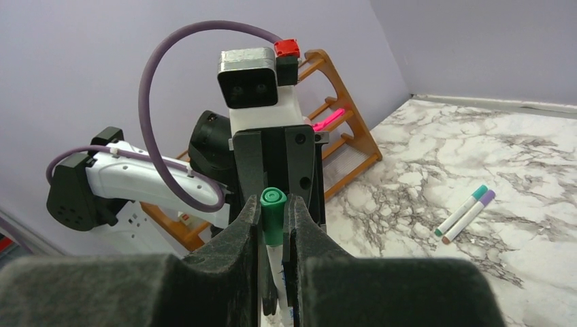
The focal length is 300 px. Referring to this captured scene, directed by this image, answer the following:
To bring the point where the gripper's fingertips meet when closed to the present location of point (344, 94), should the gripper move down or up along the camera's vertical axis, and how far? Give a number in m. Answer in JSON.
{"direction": "up", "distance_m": 0.176}

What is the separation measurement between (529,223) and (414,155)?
0.287 m

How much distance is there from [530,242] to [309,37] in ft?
2.161

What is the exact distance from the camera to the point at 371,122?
92.6 centimetres

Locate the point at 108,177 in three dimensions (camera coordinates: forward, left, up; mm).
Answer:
(351, 219, -14)

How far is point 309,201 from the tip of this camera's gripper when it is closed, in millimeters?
75

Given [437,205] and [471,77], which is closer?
[437,205]

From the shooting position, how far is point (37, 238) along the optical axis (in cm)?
68.0

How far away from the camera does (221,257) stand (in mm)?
74

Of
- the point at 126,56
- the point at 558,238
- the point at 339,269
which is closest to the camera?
the point at 339,269

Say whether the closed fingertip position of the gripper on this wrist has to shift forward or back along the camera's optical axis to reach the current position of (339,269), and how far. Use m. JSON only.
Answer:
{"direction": "back", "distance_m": 0.116}

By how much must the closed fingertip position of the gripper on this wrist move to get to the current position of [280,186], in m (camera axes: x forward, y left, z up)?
(0.082, 0.001, 0.002)

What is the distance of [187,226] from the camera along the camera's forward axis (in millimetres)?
681

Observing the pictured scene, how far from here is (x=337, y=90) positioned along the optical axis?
664 millimetres

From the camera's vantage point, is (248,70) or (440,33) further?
(440,33)

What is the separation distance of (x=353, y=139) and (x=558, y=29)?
0.451 meters

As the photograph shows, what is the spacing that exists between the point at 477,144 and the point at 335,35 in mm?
462

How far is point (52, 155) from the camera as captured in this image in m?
0.669

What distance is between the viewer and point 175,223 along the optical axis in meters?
0.661

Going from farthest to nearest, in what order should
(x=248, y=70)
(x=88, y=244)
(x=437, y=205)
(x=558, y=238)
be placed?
(x=88, y=244)
(x=437, y=205)
(x=558, y=238)
(x=248, y=70)

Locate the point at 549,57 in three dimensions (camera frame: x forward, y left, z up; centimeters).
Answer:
(53.1, -47.1, 19.6)

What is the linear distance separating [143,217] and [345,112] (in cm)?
47.0

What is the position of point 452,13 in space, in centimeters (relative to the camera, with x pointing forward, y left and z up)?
(63.4, -35.1, 32.9)

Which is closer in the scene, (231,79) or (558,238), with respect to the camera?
(231,79)

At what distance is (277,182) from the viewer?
9.12 inches

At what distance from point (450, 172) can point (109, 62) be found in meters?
0.770

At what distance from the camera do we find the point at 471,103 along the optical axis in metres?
0.716
